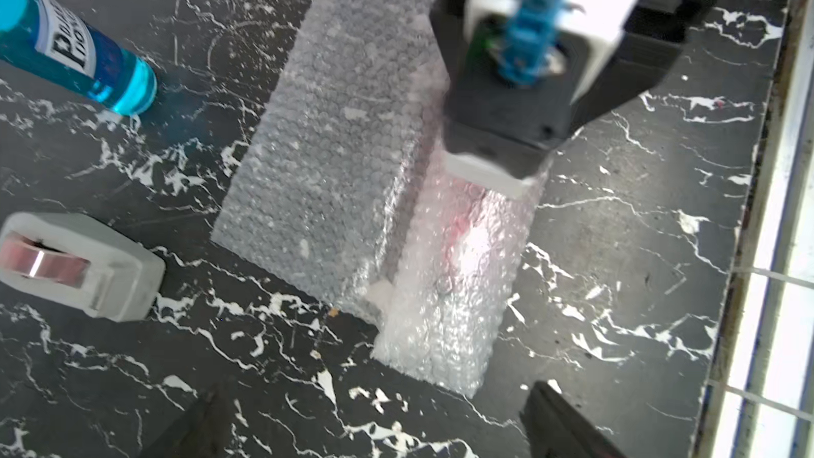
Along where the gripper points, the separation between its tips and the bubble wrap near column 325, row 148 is 21.7 centimetres.
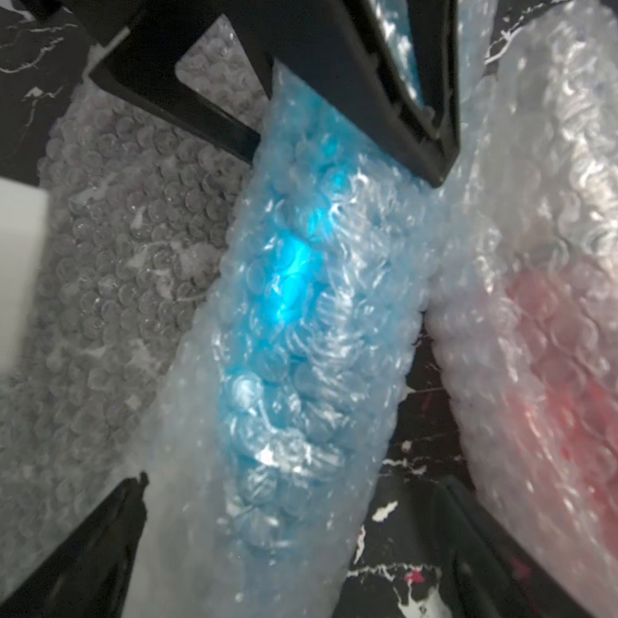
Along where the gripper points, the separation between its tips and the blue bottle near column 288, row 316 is 2.1 centimetres.
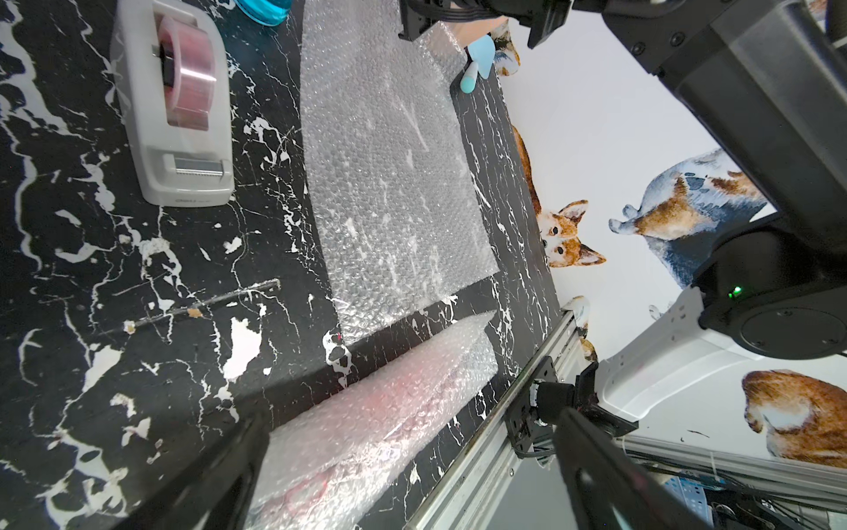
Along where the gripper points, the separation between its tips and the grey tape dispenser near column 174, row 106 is 14.1 centimetres.
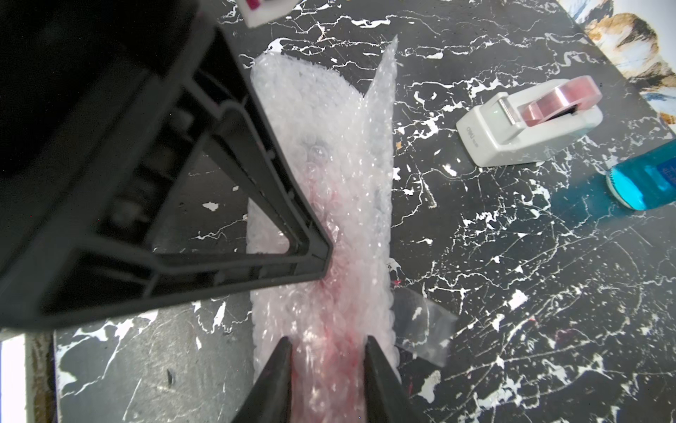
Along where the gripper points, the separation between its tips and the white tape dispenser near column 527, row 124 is 16.6 centimetres.
